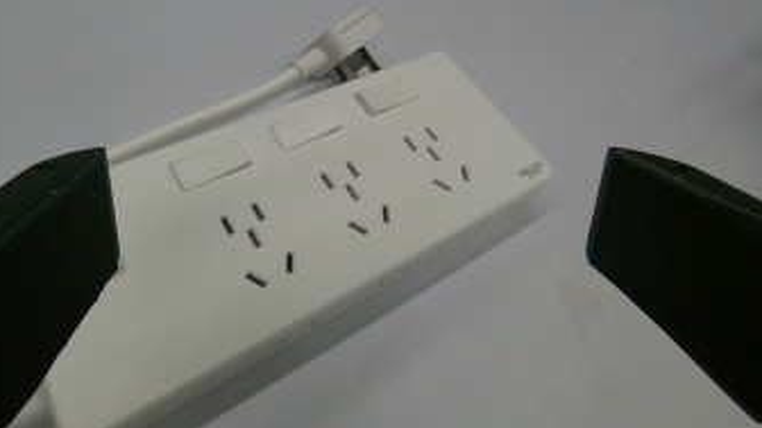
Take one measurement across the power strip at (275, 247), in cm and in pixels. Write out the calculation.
Actual size ≈ 8.6 cm
Edges: (210, 134), (319, 323)
Apparent size = sqrt((319 - 210)^2 + (323 - 134)^2) = 218 px
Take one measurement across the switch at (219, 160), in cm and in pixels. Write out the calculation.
Actual size ≈ 2.8 cm
Edges: (177, 177), (245, 151)
Apparent size = sqrt((245 - 177)^2 + (177 - 151)^2) = 73 px
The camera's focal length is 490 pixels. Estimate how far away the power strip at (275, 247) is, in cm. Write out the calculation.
Distance from the camera = focal length * actual size / apparent size = 490 * 8.6 / 218 = 19.3 cm
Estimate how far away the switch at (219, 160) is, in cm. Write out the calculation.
Distance from the camera = focal length * actual size / apparent size = 490 * 2.8 / 73 = 18.8 cm
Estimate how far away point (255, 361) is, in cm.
17.4
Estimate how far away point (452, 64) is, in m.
0.25
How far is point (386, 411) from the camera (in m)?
0.18
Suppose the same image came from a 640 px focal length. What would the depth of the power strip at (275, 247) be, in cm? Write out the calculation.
Distance from the camera = focal length * actual size / apparent size = 640 * 8.6 / 218 = 25.2 cm
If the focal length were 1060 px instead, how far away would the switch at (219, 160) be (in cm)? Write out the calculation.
Distance from the camera = focal length * actual size / apparent size = 1060 * 2.8 / 73 = 40.7 cm
